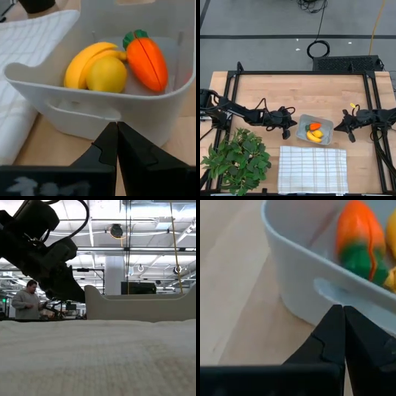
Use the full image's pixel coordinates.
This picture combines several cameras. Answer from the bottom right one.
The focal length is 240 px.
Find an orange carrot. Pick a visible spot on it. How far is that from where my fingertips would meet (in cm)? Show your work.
Where the fingertips would meet: at (345, 318), depth ≈ 11.0 cm
Orange carrot: at (358, 235), depth ≈ 17.9 cm
Ahead = object depth - fingertip depth = 17.9 - 11.0 = 6.9 cm
Right of the fingertips ≈ 1.6 cm
Down from the fingertips ≈ -5.0 cm
Straight-line distance = √(ahead² + right² + down²) = √(6.9² + 1.6² + (-5.0)²) = 8.7 cm
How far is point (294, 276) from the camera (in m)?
0.14
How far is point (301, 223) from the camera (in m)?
0.18
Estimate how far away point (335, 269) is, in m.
0.12
